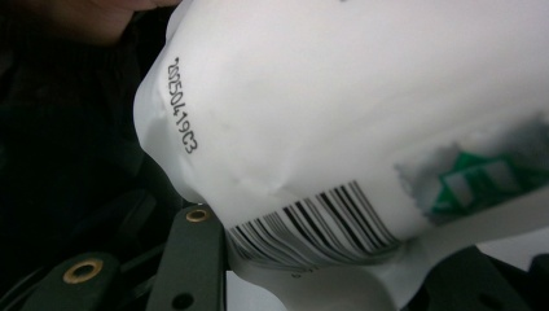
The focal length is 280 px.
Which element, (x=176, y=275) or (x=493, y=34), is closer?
(x=493, y=34)

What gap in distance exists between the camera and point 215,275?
0.062 meters

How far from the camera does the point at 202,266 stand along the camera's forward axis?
0.064m

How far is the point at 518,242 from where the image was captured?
0.118 meters

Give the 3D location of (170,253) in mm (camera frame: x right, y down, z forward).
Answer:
(-25, 23, 67)

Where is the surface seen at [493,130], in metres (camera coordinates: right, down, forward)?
(0.032, -0.004, 0.040)

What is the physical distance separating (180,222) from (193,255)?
0.014 m

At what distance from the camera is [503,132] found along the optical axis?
40 mm

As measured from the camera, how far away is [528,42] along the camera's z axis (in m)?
0.037

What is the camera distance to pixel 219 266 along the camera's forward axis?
6.5 cm

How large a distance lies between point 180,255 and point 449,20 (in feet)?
0.230

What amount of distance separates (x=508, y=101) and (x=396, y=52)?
0.017 meters

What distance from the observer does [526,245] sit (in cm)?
11.7

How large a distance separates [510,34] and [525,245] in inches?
4.75

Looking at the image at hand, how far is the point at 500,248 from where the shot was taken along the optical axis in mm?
116

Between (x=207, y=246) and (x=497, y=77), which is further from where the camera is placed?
(x=207, y=246)
